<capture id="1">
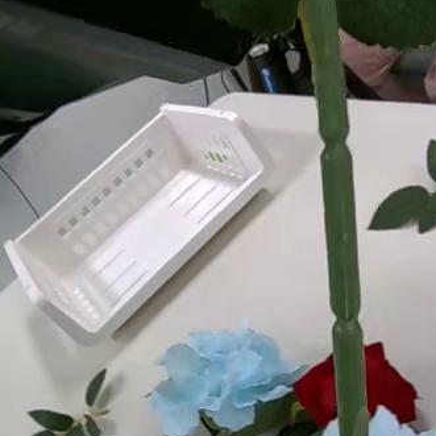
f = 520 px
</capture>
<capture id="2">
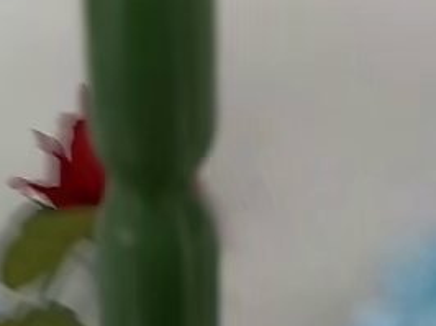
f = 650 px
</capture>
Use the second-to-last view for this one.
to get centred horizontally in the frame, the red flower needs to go left.
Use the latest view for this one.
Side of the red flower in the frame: left.
